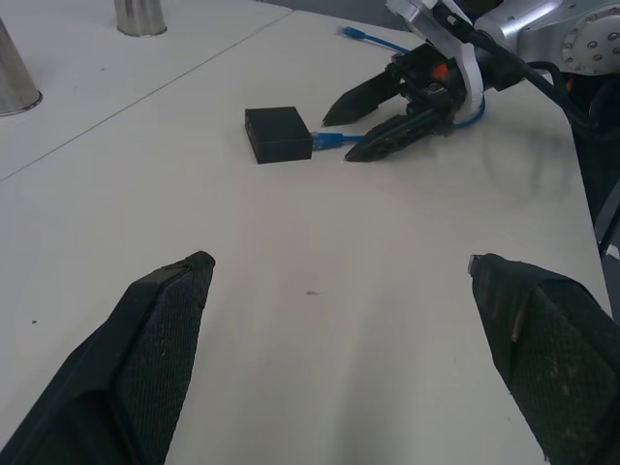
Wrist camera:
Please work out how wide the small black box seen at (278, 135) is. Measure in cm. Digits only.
4.7
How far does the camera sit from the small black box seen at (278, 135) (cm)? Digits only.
29.1
